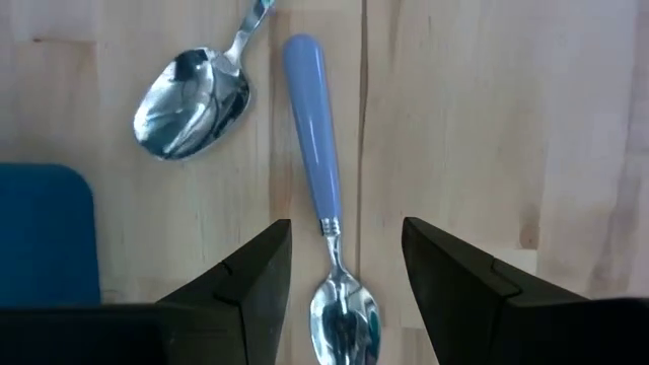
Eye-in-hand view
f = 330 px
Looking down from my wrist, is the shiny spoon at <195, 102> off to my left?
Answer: Yes.
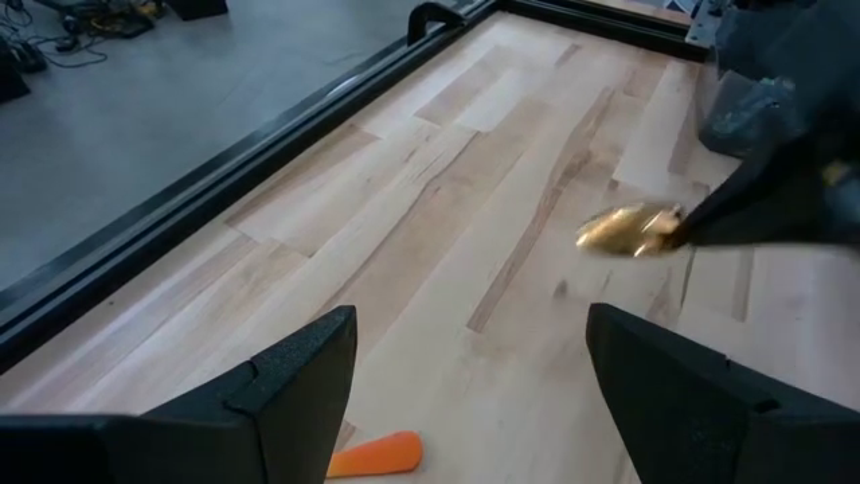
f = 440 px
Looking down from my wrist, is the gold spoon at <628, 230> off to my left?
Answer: No.
